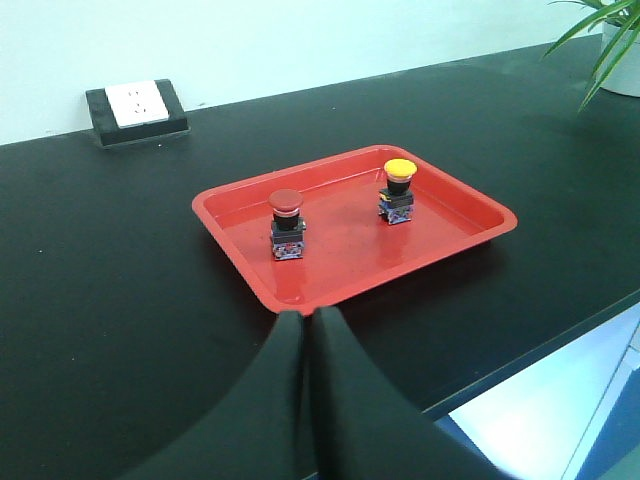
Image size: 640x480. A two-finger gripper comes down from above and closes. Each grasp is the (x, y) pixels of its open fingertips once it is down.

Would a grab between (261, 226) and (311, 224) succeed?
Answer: Yes

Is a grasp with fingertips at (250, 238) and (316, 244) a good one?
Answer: No

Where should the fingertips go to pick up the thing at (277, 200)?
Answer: [[254, 221], [318, 222]]

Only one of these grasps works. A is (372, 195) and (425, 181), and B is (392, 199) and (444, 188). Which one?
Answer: A

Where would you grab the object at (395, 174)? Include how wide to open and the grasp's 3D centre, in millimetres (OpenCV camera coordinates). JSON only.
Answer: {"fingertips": [[376, 176], [420, 200]], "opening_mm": 75, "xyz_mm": [109, -38, 608]}

